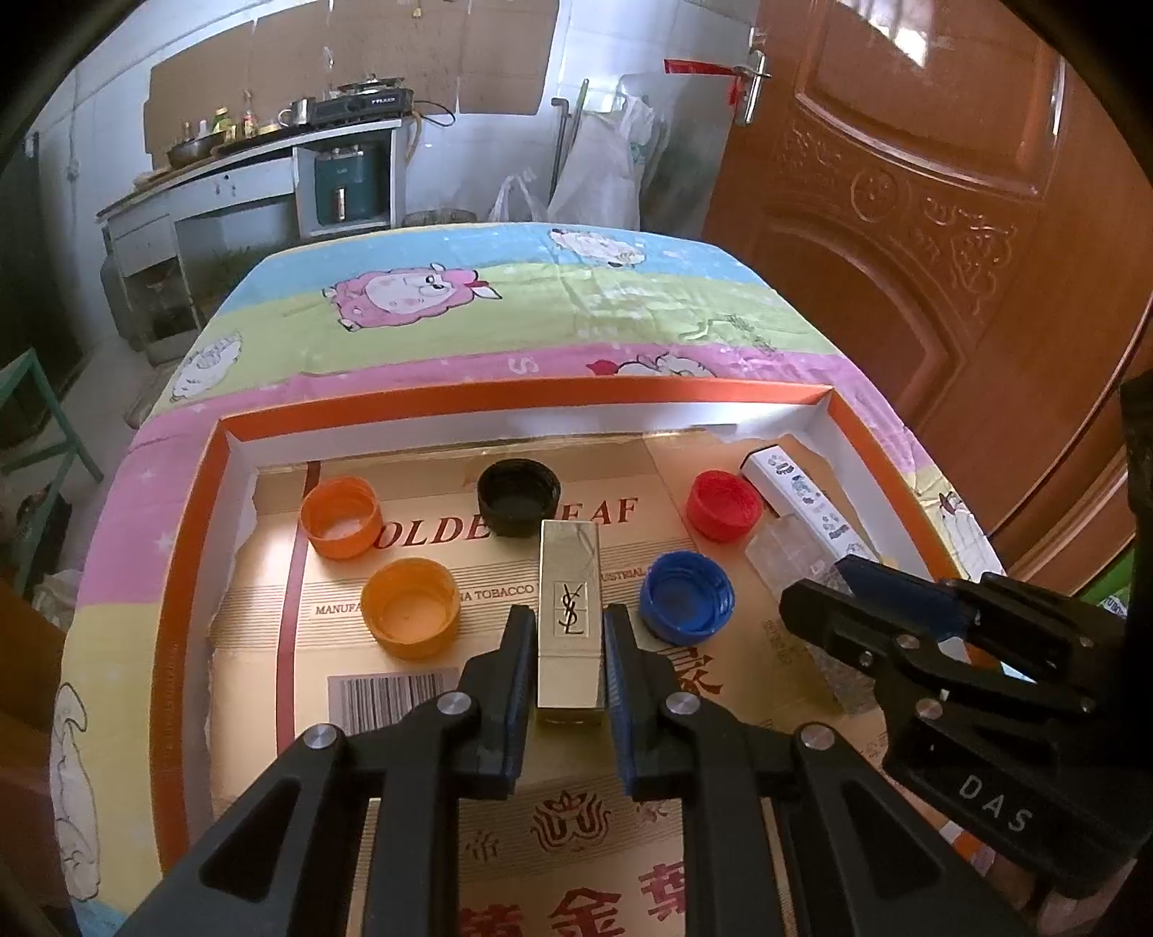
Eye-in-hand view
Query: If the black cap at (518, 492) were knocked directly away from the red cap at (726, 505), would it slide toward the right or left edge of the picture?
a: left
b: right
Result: a
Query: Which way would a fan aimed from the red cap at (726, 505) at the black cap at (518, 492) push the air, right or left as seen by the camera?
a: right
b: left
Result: b
